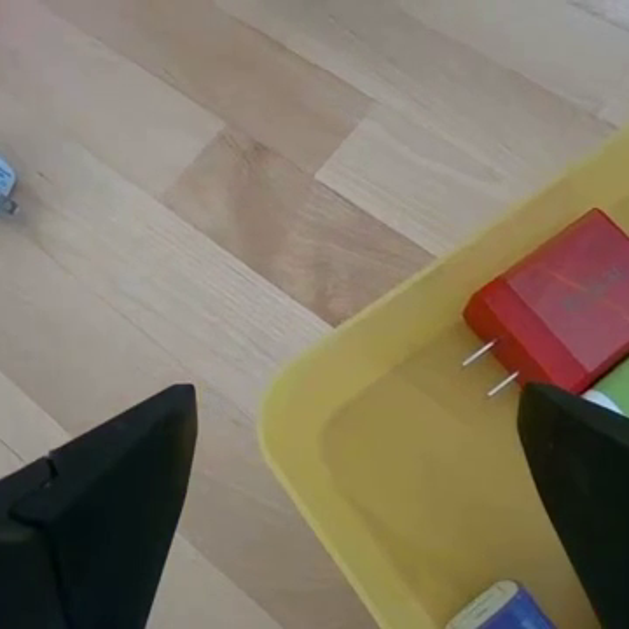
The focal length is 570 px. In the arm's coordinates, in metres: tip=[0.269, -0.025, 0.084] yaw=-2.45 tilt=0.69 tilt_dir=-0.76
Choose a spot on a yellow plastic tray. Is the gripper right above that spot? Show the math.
Yellow plastic tray: pixel (332, 411)
Spot straight below the gripper: (373, 452)
Gap right in the picture ≈ -0.014 m
Gap up in the picture ≈ 0.014 m
Picture right, in the arm's axes = (cos(yaw), sin(yaw)) = (cos(-2.45), sin(-2.45)) = (-0.770, -0.638)
Picture up, in the arm's axes = (-sin(yaw), cos(yaw)) = (0.638, -0.770)
Move = gap right * picture right + gap up * picture up = -0.014 * (-0.770, -0.638) + 0.014 * (0.638, -0.770) = (0.020, -0.002) m
New position = tip + move = (0.269, -0.025) + (0.020, -0.002) = (0.289, -0.027) m
Length of the move = sqrt(0.020^2 + (-0.002)^2) = 0.02010 m
Lined up (within 0.02 m)? 0.02010 >= 0.02, so no
